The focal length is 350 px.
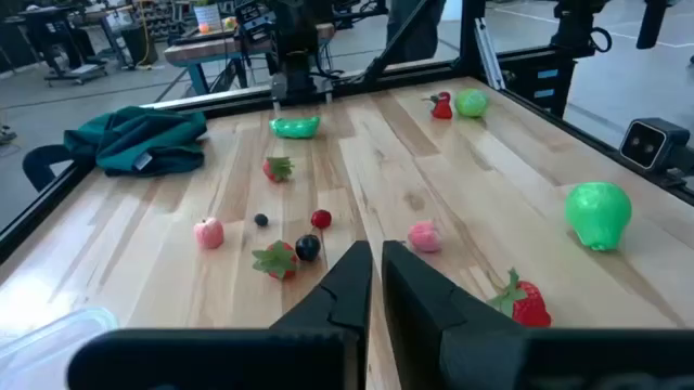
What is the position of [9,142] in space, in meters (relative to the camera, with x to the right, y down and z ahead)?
(-3.156, -0.518, 3.223)

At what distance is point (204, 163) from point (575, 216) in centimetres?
51.3

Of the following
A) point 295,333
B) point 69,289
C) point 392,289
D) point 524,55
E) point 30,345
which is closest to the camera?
point 295,333

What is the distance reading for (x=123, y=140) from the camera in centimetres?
56.3

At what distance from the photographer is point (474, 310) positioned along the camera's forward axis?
0.064 m

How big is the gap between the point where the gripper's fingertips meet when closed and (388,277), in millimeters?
16

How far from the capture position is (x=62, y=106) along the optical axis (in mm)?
3940

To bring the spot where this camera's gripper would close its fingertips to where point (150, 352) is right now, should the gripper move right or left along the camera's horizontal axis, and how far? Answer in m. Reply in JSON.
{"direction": "left", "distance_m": 0.030}

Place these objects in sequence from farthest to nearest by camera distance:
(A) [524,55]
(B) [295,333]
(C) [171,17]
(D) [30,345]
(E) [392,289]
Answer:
(C) [171,17]
(A) [524,55]
(D) [30,345]
(E) [392,289]
(B) [295,333]

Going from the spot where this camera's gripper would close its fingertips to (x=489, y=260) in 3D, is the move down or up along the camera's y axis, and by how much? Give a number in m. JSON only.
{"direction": "down", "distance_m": 0.038}

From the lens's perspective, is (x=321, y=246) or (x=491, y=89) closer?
(x=321, y=246)

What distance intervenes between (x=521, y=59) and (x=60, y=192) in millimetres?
906

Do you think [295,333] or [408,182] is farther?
[408,182]

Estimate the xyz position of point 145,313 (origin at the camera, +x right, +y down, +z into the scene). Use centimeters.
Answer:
(-18.3, 10.4, 31.2)

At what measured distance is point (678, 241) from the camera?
1.015ft

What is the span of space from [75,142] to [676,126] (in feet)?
2.736

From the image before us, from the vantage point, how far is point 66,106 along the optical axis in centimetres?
392.4

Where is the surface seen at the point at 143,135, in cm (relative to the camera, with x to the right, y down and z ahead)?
(-33.6, -10.2, 56.8)

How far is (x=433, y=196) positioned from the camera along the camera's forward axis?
413mm

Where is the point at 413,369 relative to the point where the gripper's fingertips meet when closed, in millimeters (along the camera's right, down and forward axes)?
(3, 17, -35)

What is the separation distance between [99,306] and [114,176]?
0.310 metres

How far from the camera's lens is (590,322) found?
10.02 inches

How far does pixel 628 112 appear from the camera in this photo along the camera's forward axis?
233.1 centimetres

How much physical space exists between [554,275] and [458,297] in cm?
27.5

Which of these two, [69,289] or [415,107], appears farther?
[415,107]

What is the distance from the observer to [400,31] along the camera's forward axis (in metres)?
0.719

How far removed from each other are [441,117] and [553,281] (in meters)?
0.372
